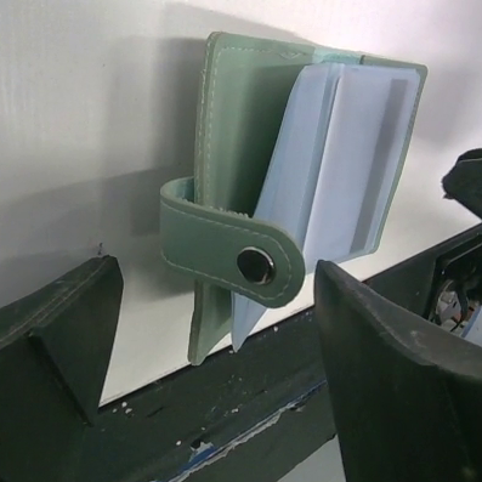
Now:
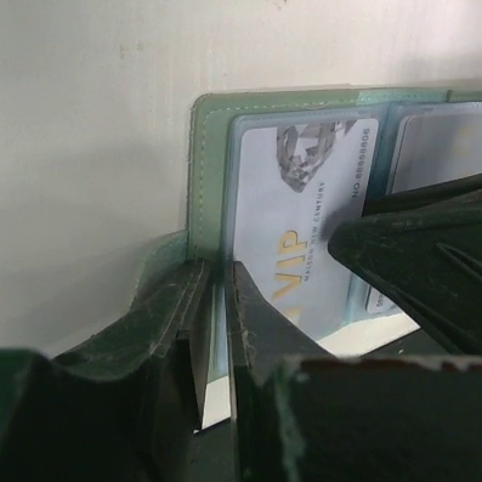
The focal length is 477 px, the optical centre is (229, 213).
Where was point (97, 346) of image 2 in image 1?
on the gripper
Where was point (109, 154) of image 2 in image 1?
[113, 74]
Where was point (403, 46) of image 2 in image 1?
[348, 12]
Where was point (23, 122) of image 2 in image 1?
[41, 28]
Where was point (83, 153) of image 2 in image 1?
[90, 69]
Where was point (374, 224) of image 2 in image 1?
moved
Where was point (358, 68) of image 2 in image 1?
[314, 25]
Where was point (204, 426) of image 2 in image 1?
[172, 370]
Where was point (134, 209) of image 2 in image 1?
[129, 132]
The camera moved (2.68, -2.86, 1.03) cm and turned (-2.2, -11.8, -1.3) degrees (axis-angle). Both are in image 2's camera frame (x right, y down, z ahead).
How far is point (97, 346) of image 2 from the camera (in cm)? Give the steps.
Same point in image 1: it moves with the camera, so can't triangulate
Depth by eye ≈ 7.9 cm
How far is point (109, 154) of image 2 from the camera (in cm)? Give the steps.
Same point in image 1: (113, 74)
Lens distortion: small
Without the rotation = (113, 74) rotated by (2.2, 11.8, 1.3) degrees = (216, 56)
Disparity in x = 216 − 109 = 107 px
Pixels from centre = 216 − 229 = -13 px
Depth = (focal length × move right − pixels from centre × move ahead) ÷ disparity = (477 × 2.68 − (-13) × 1.03) ÷ 107 = (1278.36 − (-13.39)) ÷ 107 = 1291.75 ÷ 107 = 12.1 cm
